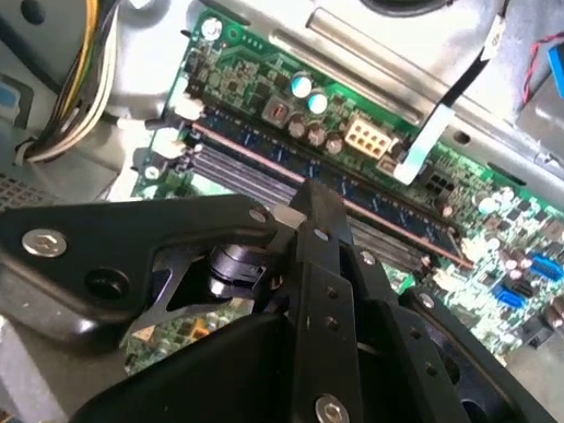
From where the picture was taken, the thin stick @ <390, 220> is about 189mm away.
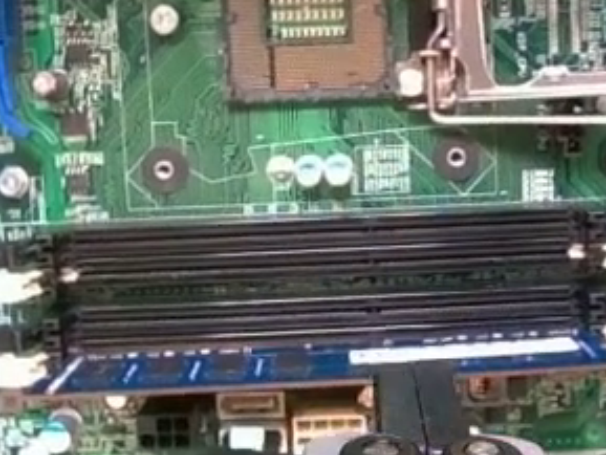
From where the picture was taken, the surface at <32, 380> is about 206mm away.
